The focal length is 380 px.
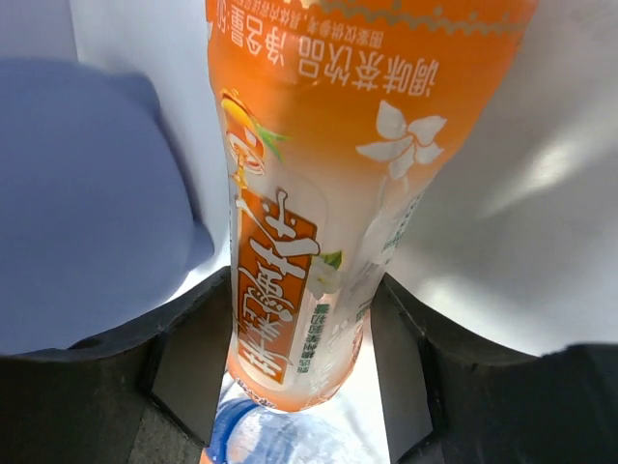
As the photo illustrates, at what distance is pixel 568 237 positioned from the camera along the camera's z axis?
104 mm

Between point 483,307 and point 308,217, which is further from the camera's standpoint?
point 483,307

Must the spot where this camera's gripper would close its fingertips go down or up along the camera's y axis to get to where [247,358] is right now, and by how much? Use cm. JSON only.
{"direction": "down", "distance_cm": 2.6}

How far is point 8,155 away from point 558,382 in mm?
243

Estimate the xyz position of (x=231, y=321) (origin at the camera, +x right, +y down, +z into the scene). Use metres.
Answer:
(-0.030, 0.032, 0.130)

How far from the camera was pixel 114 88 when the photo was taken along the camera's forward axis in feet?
0.81

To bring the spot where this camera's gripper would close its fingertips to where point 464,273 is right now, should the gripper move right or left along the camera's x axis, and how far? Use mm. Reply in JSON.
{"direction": "right", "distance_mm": 58}

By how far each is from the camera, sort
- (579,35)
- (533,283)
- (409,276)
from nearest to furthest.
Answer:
(579,35), (533,283), (409,276)

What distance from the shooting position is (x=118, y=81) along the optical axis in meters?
0.25

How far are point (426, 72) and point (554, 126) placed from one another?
0.06 metres

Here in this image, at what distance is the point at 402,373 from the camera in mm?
73

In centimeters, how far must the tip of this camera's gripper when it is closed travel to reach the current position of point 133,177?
14.3

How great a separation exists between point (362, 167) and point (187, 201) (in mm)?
217

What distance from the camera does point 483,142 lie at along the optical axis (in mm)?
110

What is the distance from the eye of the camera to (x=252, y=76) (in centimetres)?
6.7

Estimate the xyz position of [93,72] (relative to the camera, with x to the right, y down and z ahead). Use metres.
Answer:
(-0.150, -0.105, 0.250)

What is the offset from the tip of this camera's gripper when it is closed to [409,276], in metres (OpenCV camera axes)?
(0.043, 0.000, 0.003)

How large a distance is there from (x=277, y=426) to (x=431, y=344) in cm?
24.7

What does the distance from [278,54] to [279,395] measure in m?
0.12

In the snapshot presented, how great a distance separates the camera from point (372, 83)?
0.06 m

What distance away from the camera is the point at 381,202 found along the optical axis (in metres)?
0.08

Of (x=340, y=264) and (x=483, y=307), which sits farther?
(x=483, y=307)

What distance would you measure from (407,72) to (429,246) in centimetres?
8.9

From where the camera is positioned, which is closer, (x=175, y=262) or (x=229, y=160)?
(x=229, y=160)

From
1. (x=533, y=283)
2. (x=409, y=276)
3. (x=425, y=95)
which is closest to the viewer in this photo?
(x=425, y=95)

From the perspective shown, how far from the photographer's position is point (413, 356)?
2.63 inches

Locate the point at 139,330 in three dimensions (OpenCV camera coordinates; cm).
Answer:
(-4.1, 2.3, 8.6)
